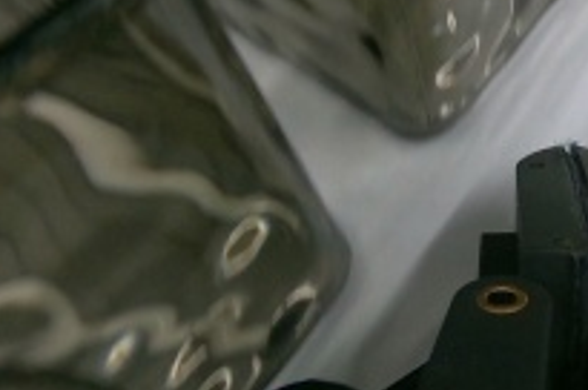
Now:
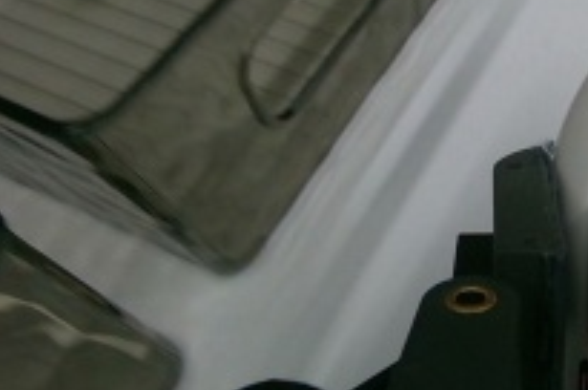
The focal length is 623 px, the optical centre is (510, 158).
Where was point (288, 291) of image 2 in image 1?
[504, 175]
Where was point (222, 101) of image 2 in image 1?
out of view
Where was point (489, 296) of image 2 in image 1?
on the gripper
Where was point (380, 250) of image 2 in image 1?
out of view
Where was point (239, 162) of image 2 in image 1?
out of view
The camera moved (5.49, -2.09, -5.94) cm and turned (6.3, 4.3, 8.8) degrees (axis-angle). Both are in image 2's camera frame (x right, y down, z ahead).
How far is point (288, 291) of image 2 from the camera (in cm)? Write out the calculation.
Match in image 1: (504, 175)
Lens distortion: small
With the camera's turn undone = (504, 175) rotated by (-6.3, -4.3, -8.8) degrees = (465, 248)
Parallax in x = 465 - 288 = 177 px
Pixels from centre = 465 - 510 = -45 px
Depth = (focal length * move right - pixels from centre * move ahead) / parallax = (623 * 5.49 - (-45) * (-5.94)) / 177 = (3420.27 - 267.3) / 177 = 3152.97 / 177 = 17.8 cm
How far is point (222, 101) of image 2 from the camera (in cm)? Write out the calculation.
Match in image 1: out of view, so can't triangulate
Depth by eye: about 14.4 cm
